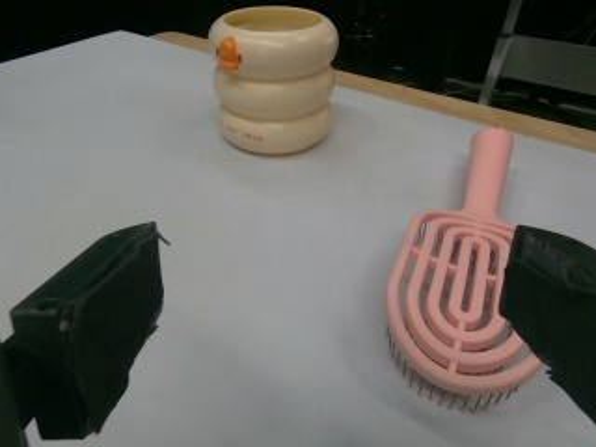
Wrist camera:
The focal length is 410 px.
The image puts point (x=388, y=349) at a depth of 0.21 metres.
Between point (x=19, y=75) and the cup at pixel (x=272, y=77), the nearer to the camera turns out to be the cup at pixel (x=272, y=77).
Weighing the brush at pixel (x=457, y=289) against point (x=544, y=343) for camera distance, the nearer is point (x=544, y=343).
